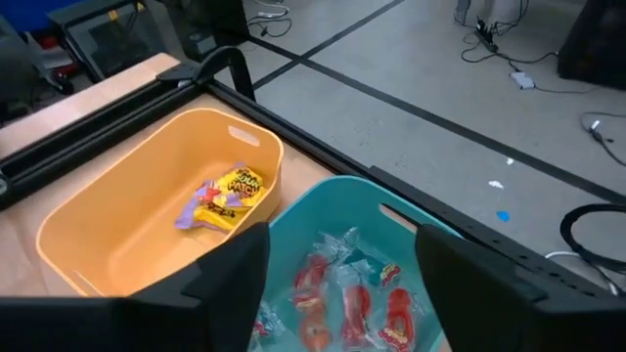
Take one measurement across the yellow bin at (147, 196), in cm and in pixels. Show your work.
Physical size ≈ 20.7 cm
Opposite edges: (69, 281), (268, 132)
Apparent size = √((268 − 69)² + (281 − 132)²) = 249 px
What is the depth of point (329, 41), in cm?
239.0
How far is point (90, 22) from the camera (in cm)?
194.2
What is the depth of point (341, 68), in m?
2.126
